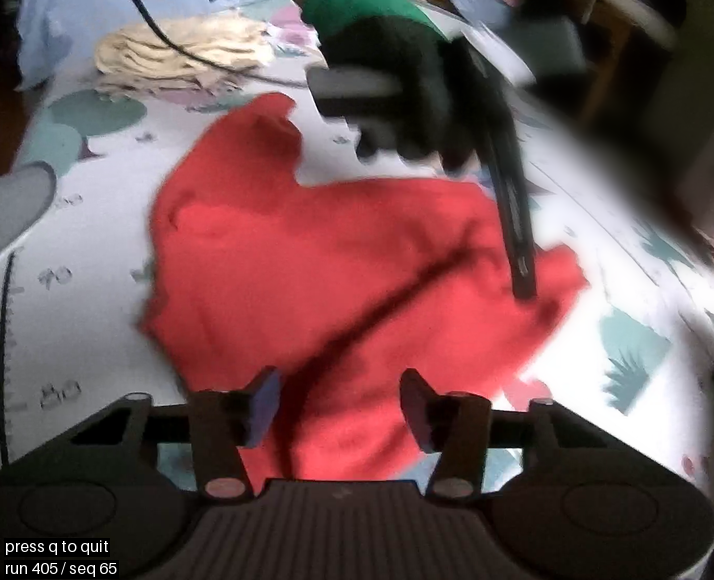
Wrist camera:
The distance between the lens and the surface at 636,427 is 27.2 cm.
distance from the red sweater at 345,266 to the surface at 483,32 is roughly 19.7 cm
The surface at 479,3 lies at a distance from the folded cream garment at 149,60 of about 99.2 cm.
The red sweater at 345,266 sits 30.1 cm from the camera.
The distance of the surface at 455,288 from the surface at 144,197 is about 28.2 cm.
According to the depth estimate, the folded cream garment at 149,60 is 42.6 cm from the camera.
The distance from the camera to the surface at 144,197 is 31.0 cm.
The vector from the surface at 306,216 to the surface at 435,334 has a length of 15.4 cm.
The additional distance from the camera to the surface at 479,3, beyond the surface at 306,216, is 57.4 cm.
